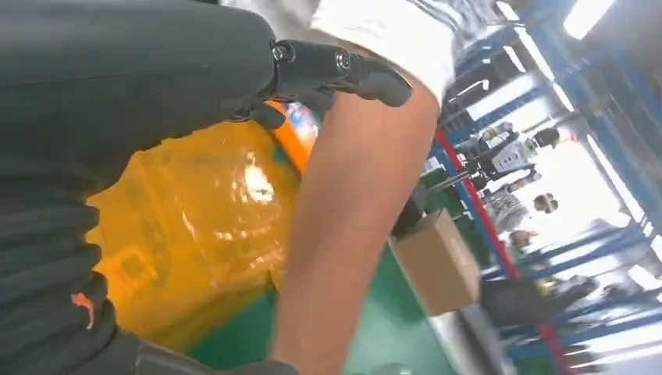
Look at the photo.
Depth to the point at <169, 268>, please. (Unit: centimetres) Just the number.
32.4

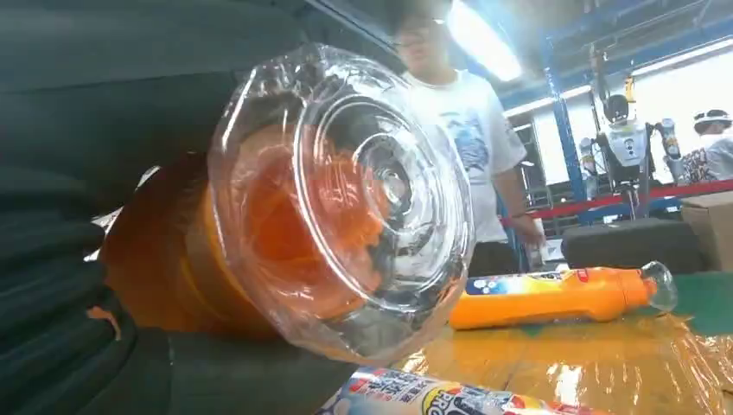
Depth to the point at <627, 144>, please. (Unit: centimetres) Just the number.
304.6

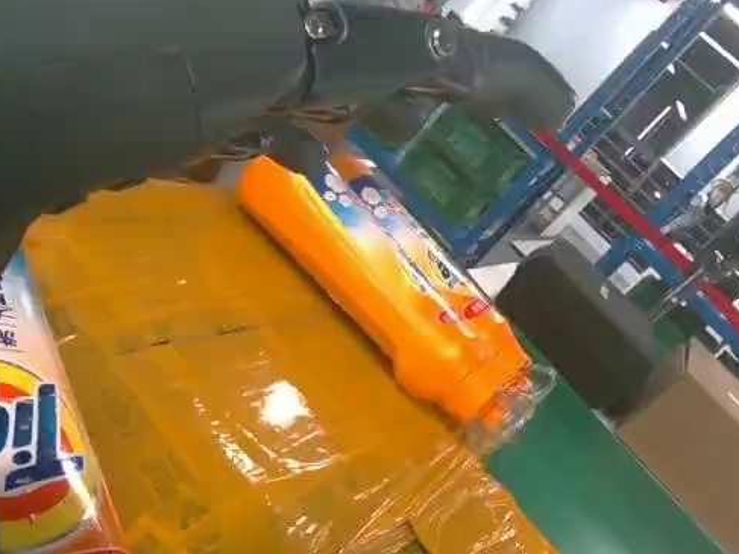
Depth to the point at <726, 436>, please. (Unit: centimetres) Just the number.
75.1

